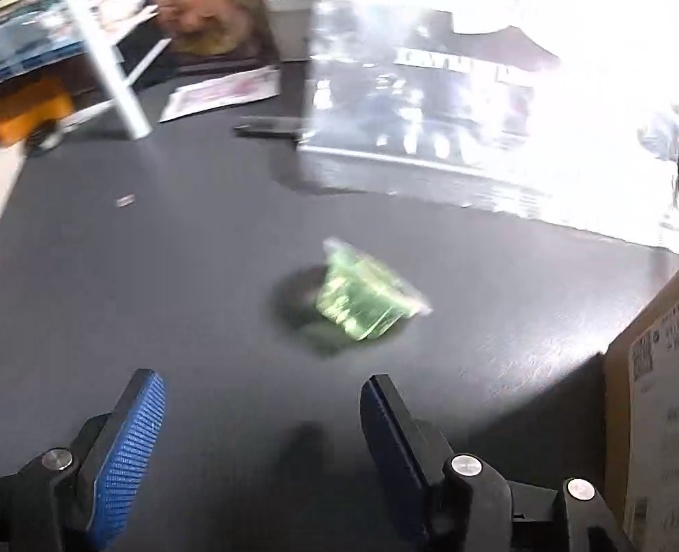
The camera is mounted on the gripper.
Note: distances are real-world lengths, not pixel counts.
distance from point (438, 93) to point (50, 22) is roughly 26 cm
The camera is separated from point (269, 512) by 13 cm.
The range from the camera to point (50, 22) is 20 cm.
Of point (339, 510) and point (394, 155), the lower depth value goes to point (339, 510).
